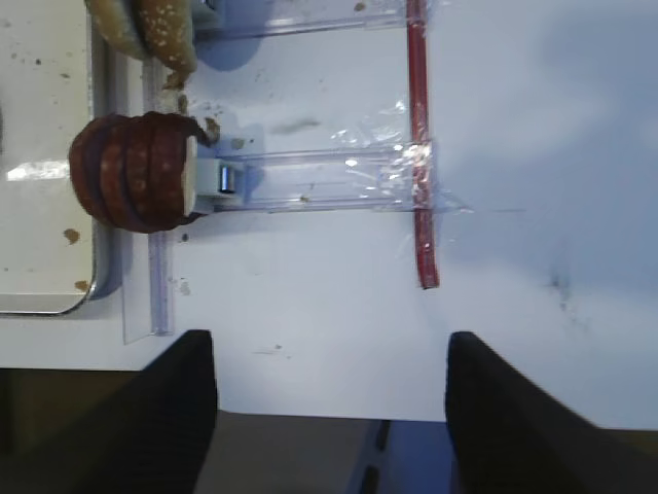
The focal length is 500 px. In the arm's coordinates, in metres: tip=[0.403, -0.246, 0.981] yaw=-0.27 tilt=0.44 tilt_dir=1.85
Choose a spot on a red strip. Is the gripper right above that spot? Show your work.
Red strip: at (428, 251)
Going straight down, the gripper lands at: (400, 286)
Gap right in the picture: about 0.015 m
Gap up in the picture: about 0.021 m
Picture right, in the arm's axes = (cos(yaw), sin(yaw)) = (cos(-0.27), sin(-0.27)) = (0.964, -0.267)
Picture up, in the arm's axes = (-sin(yaw), cos(yaw)) = (0.267, 0.964)
Move = gap right * picture right + gap up * picture up = 0.015 * (0.964, -0.267) + 0.021 * (0.267, 0.964) = (0.020, 0.016) m
New position = tip + move = (0.403, -0.246) + (0.020, 0.016) = (0.423, -0.230) m
Distance to move = sqrt(0.020^2 + 0.016^2) = 0.026 m
Lined up (within 0.02 m)? 0.026 >= 0.02, so no
